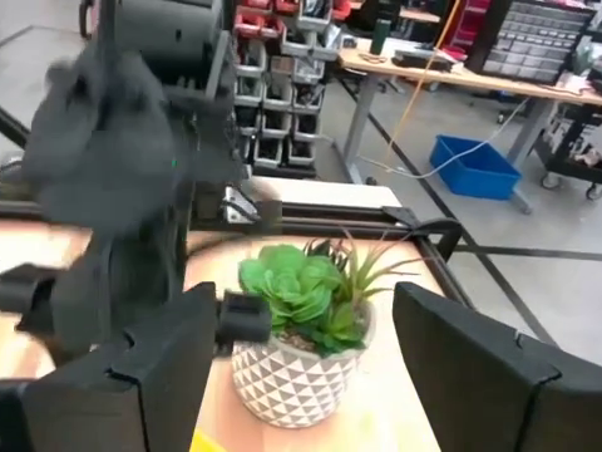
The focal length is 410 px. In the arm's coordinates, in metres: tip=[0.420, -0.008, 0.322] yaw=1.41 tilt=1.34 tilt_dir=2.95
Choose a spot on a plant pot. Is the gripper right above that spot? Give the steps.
Plant pot: pixel (292, 358)
Going straight down, the gripper lands: below the picture
Error right in the picture ≈ 0.039 m
Error up in the picture ≈ 0.142 m
Picture right, in the arm's axes = (cos(yaw), sin(yaw)) = (cos(1.41), sin(1.41)) = (0.160, 0.987)
Picture up, in the arm's axes = (-sin(yaw), cos(yaw)) = (-0.987, 0.160)
Move = error right · picture right + error up · picture up = 0.039 · (0.160, 0.987) + 0.142 · (-0.987, 0.160) = (-0.134, 0.061) m
Goal = tip + move = (0.420, -0.008) + (-0.134, 0.061) = (0.286, 0.053) m
Length of the move = √((-0.134)² + 0.061²) = 0.147 m
Lined up (within 0.02 m)? 0.147 ≥ 0.02, so no
